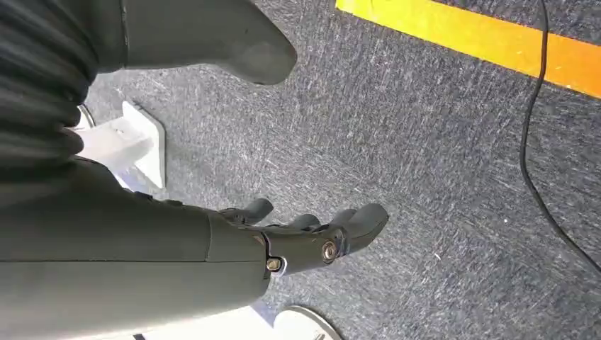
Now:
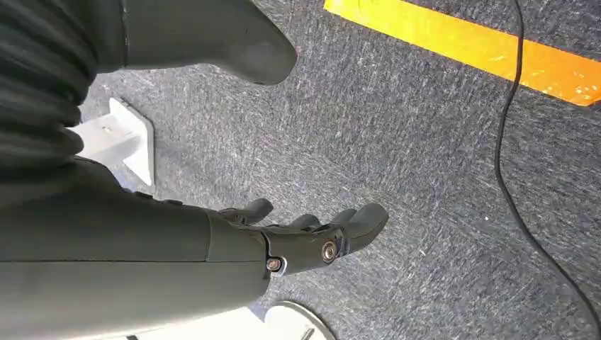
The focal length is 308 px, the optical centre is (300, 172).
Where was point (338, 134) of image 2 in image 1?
[350, 135]
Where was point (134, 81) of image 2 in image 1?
[146, 84]
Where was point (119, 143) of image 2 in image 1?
[130, 146]
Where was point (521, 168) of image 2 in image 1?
[543, 168]
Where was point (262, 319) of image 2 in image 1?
[271, 324]
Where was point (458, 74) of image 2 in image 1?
[475, 71]
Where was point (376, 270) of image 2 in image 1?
[389, 275]
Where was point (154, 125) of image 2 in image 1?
[165, 128]
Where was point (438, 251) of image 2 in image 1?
[454, 255]
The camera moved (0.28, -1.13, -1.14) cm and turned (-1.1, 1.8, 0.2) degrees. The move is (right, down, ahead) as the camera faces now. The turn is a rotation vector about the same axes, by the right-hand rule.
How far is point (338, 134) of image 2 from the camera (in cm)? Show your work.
Same point in image 1: (350, 135)
Lens distortion: small
With the camera's turn undone = (350, 135) rotated by (1.1, -1.8, -0.2) degrees = (340, 129)
Shift in y = 129 - 134 = -5 px, too small to triangulate
Depth ≈ 70.8 cm
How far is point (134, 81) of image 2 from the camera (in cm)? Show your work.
Same point in image 1: (146, 84)
Lens distortion: small
With the camera's turn undone = (146, 84) rotated by (1.1, -1.8, -0.2) degrees = (132, 77)
Shift in y = 77 - 81 = -4 px, too small to triangulate
Depth ≈ 110.8 cm
